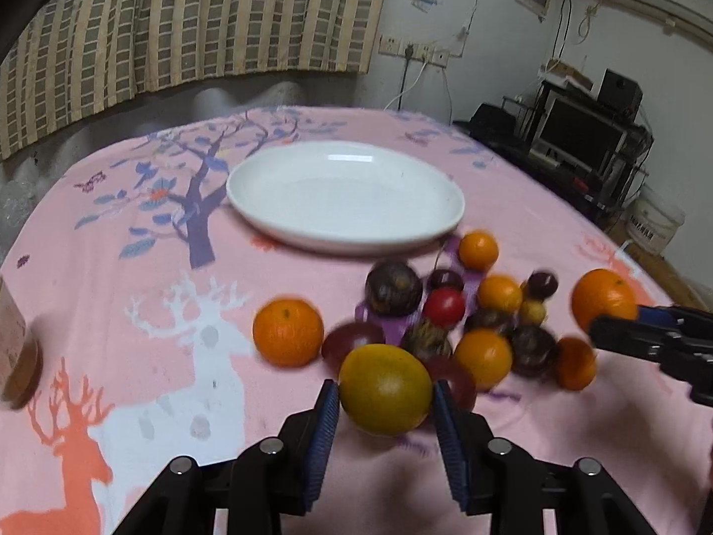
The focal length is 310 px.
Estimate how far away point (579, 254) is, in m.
0.352
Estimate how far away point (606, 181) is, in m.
1.033
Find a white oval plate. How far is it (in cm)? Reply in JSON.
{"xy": [345, 194], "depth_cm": 33.4}
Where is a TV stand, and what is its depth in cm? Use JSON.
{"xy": [589, 100], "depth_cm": 93.6}
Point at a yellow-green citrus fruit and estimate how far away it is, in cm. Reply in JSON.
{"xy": [385, 389], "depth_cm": 11.1}
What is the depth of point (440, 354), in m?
0.188
